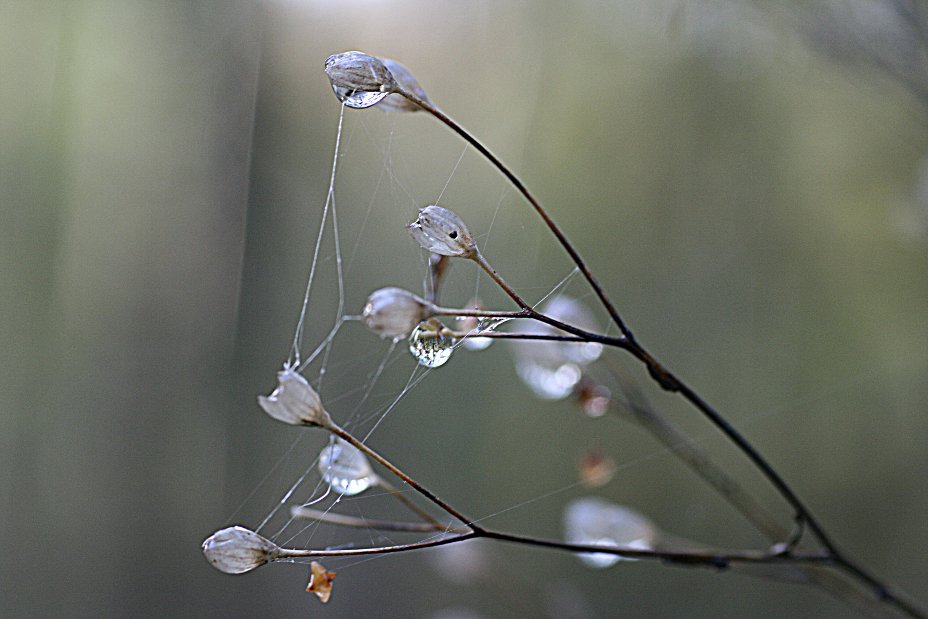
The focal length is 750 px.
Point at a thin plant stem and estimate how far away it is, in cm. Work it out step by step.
Location: (591, 548)
Opposite edges: (280, 552), (832, 557)
Size in pixels = √((832 − 280)² + (557 − 552)²) = 552 px
Actual size ≈ 3.1 cm
Depth = focal length × actual size ÷ size in pixels = 750 × 3.1 ÷ 552 = 4.2 cm
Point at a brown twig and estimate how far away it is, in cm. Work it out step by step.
Location: (370, 524)
Opposite edges: (290, 512), (468, 531)
Size in pixels = √((468 − 290)² + (531 − 512)²) = 179 px
Actual size ≈ 1.1 cm
Depth = focal length × actual size ÷ size in pixels = 750 × 1.1 ÷ 179 = 4.6 cm
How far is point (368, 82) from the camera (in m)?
0.040
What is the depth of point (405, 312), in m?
0.036
